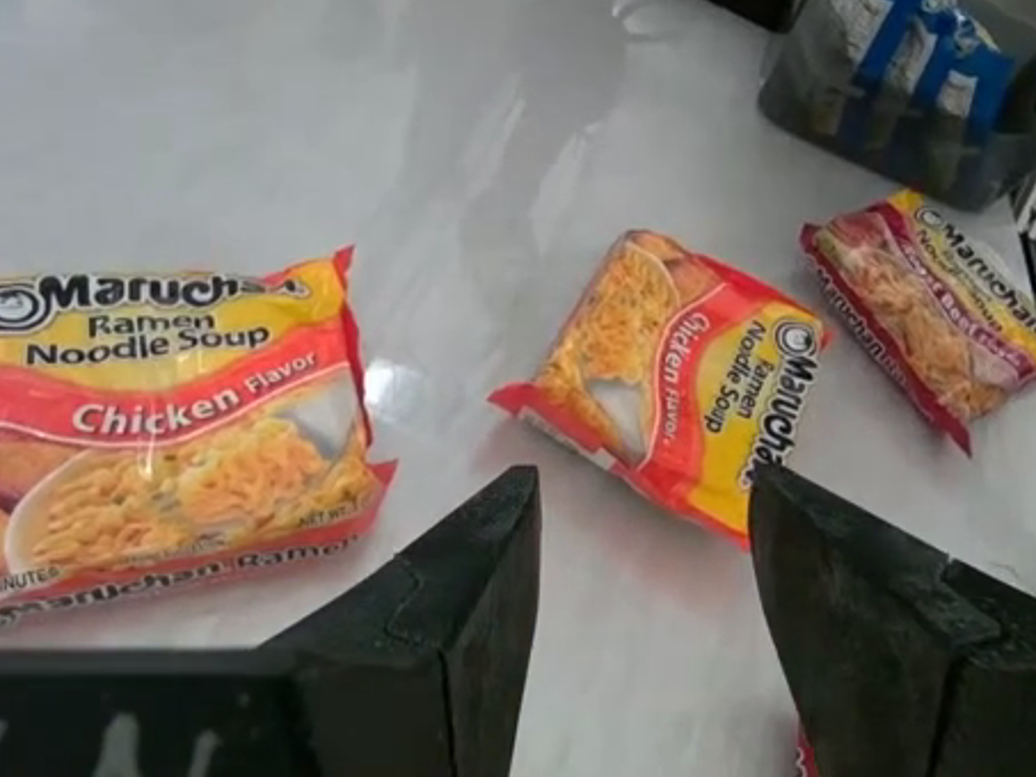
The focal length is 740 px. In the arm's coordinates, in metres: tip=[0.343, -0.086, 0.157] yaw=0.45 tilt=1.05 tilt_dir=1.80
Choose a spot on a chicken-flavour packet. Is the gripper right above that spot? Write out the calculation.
Chicken-flavour packet: pixel (133, 465)
Where the gripper would land: (434, 736)
Gap right in the image ≈ -0.101 m
Gap up in the image ≈ 0.058 m
Image right, in the arm's axes = (cos(yaw), sin(yaw)) = (cos(0.45), sin(0.45)) = (0.900, 0.435)
Image up, in the arm's axes = (-sin(yaw), cos(yaw)) = (-0.435, 0.900)
Move = gap right * image right + gap up * image up = -0.101 * (0.900, 0.435) + 0.058 * (-0.435, 0.900) = (-0.116, 0.008) m
New position = tip + move = (0.343, -0.086) + (-0.116, 0.008) = (0.227, -0.078) m
Distance to move = sqrt((-0.116)^2 + 0.008^2) = 0.116 m
Lined up (within 0.02 m)? 0.116 >= 0.02, so no
